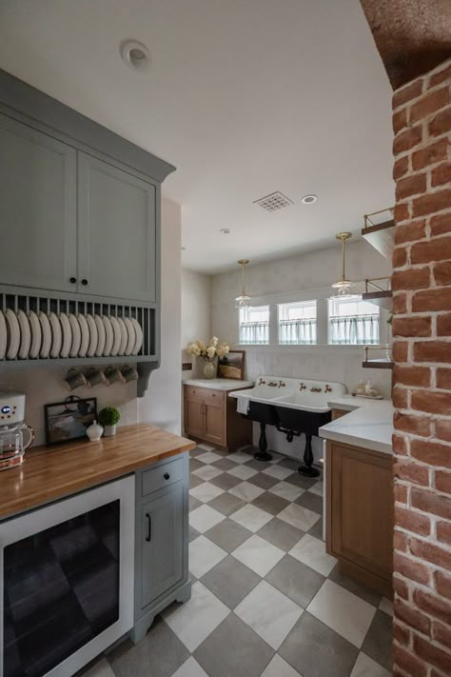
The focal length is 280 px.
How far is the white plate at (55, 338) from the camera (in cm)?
138.4
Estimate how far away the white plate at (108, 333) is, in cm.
158.7
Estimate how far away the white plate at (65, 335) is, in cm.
141.4
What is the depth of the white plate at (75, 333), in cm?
145.8
